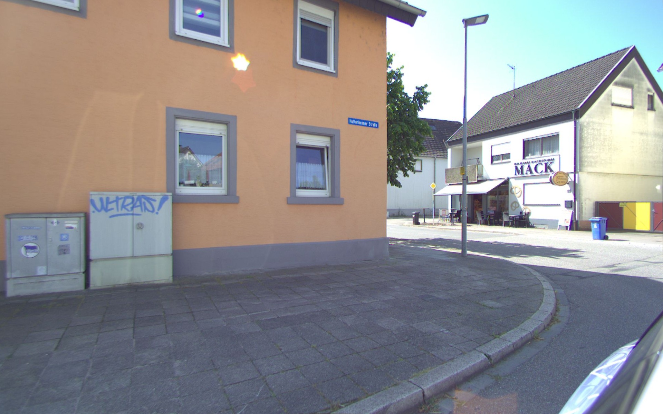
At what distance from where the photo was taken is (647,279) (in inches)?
268

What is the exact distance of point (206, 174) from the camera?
6722 mm

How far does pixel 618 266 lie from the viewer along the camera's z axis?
835 centimetres

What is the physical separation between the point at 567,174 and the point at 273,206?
735 inches

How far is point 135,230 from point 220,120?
246 centimetres

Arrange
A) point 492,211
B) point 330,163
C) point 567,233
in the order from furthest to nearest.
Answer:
point 492,211, point 567,233, point 330,163

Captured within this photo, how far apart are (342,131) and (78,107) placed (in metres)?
4.98

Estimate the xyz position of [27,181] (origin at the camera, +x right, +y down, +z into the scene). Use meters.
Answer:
(-4.48, -0.31, 5.13)

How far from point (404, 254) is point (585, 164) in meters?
15.5

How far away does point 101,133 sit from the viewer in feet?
18.3

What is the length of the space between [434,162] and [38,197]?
129ft

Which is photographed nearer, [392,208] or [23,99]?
[23,99]

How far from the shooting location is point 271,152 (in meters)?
7.09

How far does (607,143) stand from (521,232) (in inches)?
288

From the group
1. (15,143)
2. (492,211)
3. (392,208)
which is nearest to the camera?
(15,143)

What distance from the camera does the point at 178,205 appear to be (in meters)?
6.19

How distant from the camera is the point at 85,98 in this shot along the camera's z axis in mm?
5478

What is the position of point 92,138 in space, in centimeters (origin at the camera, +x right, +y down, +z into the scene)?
(-379, -100, 553)

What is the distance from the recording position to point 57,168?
5323 millimetres

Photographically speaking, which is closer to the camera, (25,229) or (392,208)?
(25,229)

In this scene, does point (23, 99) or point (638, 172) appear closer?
point (23, 99)

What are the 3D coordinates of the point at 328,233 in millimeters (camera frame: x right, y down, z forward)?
(35, 658, 7745)

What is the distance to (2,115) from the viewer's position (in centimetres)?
499
